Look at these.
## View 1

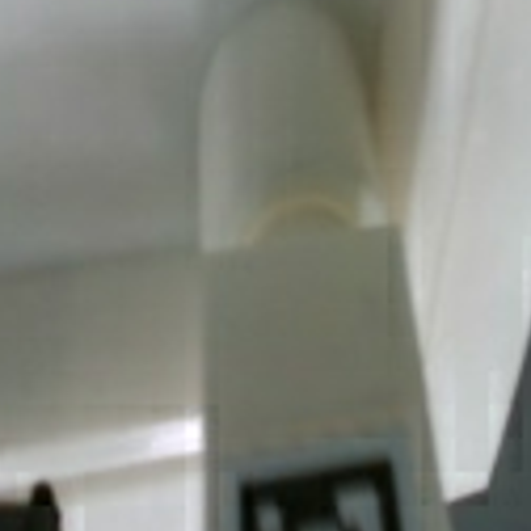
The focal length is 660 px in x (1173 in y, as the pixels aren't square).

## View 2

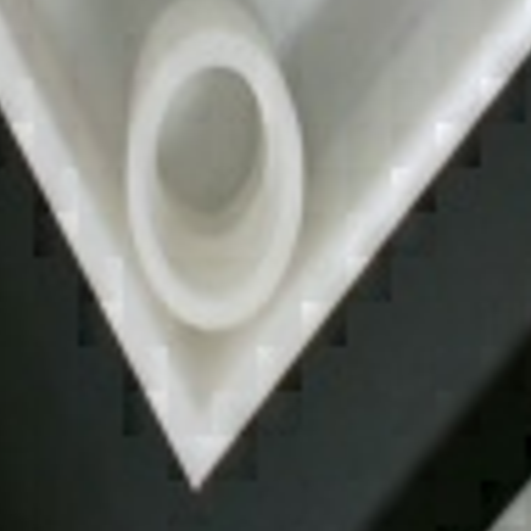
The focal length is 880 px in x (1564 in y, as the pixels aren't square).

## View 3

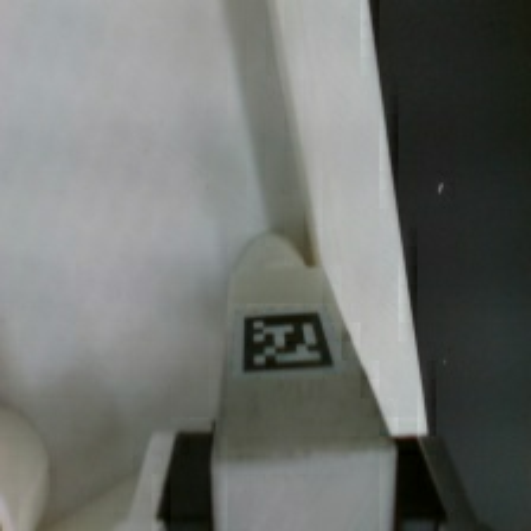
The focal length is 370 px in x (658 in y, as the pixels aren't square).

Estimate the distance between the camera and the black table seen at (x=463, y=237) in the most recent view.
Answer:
15.9 cm
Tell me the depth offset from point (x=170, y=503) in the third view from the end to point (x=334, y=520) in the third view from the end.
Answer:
-5.6 cm
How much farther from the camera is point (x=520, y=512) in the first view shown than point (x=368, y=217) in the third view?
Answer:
11.5 cm
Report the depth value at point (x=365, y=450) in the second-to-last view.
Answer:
21.3 cm
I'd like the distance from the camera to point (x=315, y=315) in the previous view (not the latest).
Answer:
19.3 cm
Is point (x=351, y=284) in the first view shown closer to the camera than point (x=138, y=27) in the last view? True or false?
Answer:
True
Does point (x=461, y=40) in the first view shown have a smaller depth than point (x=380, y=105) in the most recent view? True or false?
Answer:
True
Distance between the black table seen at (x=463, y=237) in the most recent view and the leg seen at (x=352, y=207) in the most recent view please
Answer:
6.5 cm
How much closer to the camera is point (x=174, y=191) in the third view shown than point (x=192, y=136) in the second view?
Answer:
4.6 cm
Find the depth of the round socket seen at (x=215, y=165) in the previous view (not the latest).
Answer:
19.2 cm
